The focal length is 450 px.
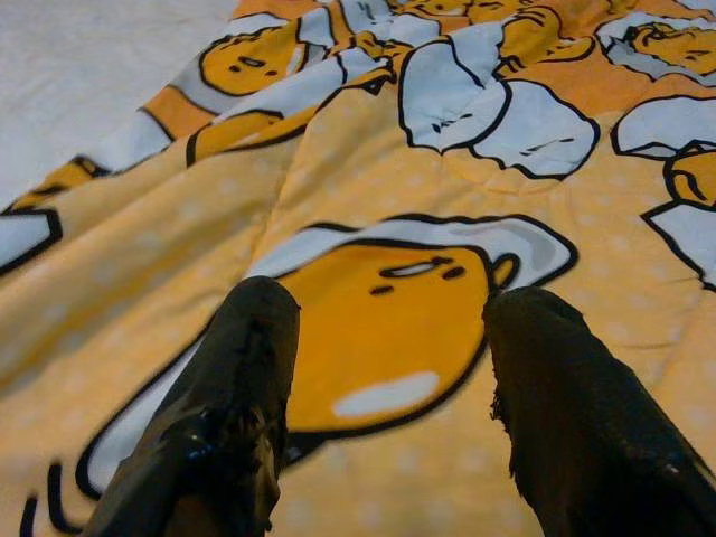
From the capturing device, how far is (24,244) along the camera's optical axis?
254mm

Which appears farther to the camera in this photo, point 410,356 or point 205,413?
point 410,356

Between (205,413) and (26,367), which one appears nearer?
(205,413)

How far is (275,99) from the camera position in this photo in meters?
0.38

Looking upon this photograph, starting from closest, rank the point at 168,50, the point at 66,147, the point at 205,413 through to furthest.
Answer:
the point at 205,413 < the point at 66,147 < the point at 168,50

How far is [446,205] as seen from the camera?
0.964 feet

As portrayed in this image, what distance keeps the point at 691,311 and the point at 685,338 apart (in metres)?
0.02

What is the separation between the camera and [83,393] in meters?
0.23

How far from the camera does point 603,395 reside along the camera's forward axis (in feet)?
0.21

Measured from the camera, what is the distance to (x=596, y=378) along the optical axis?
0.220 ft

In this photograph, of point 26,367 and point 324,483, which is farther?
point 26,367

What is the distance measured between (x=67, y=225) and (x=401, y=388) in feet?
0.69

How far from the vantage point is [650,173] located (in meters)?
0.31

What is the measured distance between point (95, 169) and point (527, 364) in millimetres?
342

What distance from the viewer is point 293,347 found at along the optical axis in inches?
3.92

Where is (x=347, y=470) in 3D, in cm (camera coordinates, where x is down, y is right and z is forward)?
(8.5, -0.5, 18.8)

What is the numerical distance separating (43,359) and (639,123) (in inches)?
16.97

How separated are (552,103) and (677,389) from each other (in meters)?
0.26

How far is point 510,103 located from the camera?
0.38 m

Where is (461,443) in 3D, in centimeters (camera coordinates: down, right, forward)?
(7.2, 4.1, 18.4)

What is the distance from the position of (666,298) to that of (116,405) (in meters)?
0.29

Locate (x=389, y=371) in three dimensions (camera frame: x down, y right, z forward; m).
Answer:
(0.049, 0.014, 0.212)

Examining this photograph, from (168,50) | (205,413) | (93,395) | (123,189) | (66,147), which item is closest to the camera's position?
(205,413)
